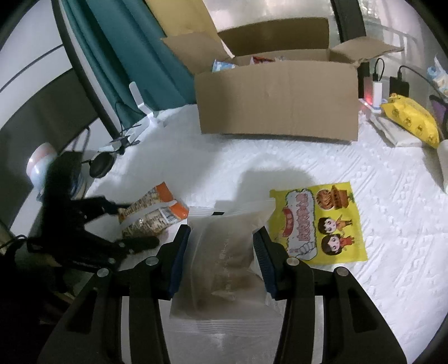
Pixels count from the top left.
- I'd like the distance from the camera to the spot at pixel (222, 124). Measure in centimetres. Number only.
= 27.2
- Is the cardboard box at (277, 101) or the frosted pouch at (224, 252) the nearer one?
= frosted pouch
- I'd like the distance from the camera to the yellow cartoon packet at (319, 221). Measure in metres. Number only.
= 0.140
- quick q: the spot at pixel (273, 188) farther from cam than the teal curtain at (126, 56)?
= nope
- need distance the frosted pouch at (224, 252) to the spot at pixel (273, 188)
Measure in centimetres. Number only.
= 13.0
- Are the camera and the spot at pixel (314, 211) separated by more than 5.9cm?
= yep
